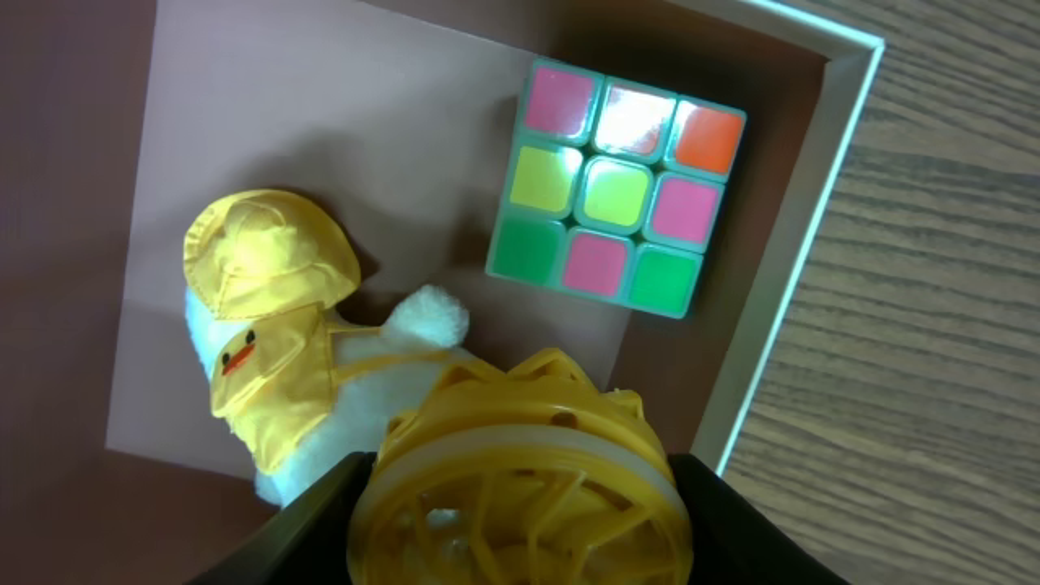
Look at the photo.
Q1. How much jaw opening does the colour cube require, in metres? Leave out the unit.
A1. 0.056

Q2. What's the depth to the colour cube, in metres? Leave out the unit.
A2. 0.135

